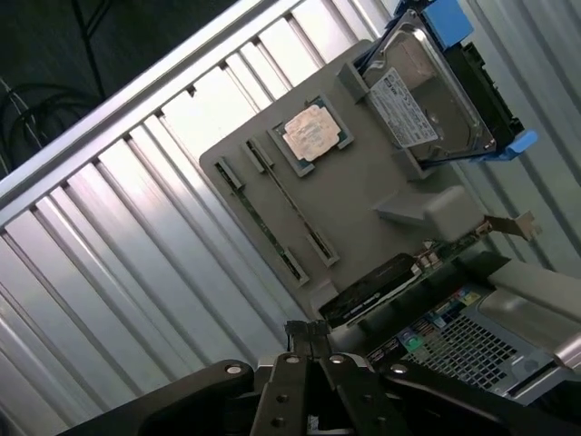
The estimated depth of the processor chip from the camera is 33.9 cm.
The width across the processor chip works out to 4.8 cm.
